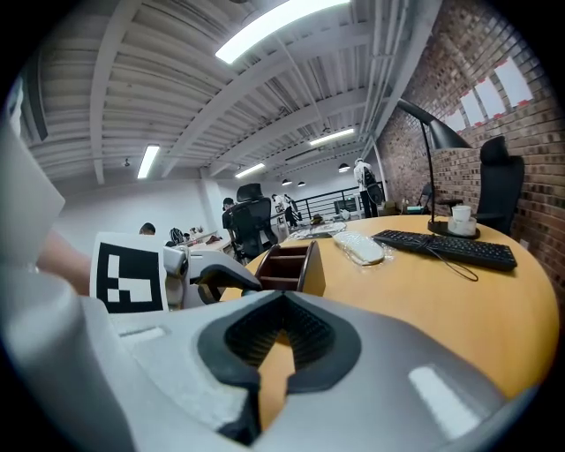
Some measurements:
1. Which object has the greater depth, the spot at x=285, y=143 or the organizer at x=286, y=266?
It would be the spot at x=285, y=143.
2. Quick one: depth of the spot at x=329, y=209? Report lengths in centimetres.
The spot at x=329, y=209 sits about 477.0 centimetres away.
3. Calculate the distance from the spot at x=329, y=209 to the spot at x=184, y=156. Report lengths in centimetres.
approx 497.1 centimetres
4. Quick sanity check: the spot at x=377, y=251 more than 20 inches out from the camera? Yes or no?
no
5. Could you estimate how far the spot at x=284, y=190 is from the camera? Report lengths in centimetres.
536.7 centimetres from the camera.
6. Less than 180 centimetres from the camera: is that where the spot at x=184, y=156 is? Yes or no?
no
